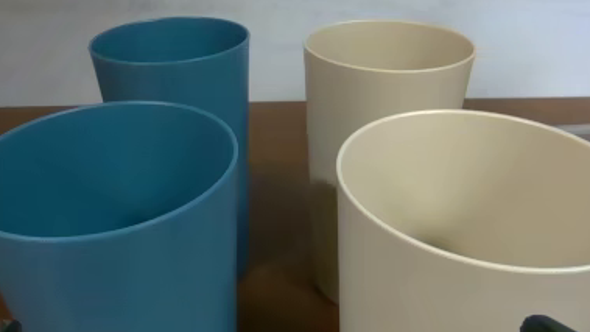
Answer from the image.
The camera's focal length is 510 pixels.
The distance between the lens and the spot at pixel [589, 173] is 0.164 m.
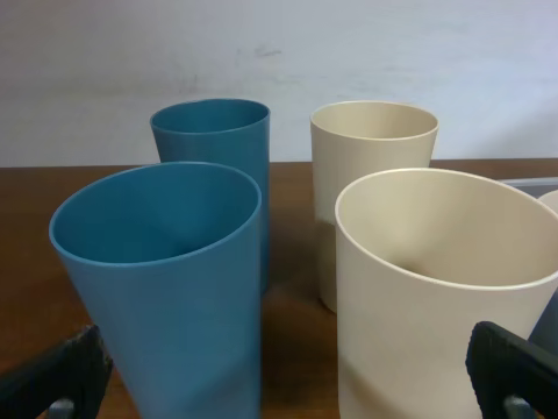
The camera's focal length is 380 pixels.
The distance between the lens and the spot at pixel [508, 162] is 0.593 m.
